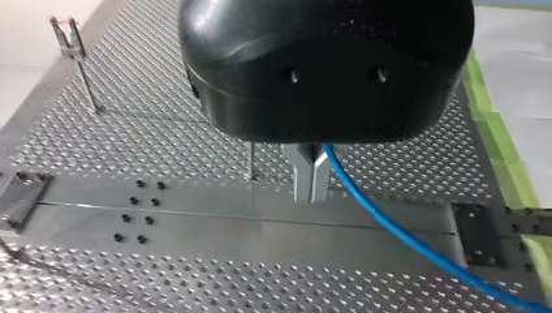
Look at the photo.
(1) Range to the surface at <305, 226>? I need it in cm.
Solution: Roughly 53.6 cm from the viewpoint.
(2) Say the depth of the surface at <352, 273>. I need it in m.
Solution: Approximately 0.492 m.
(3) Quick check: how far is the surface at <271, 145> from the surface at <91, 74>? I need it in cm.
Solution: I'd say 38.0 cm.
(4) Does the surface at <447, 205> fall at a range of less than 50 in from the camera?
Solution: Yes
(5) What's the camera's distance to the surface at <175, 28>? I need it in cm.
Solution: 86.9 cm, roughly.
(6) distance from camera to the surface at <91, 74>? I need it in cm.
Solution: About 74.5 cm.
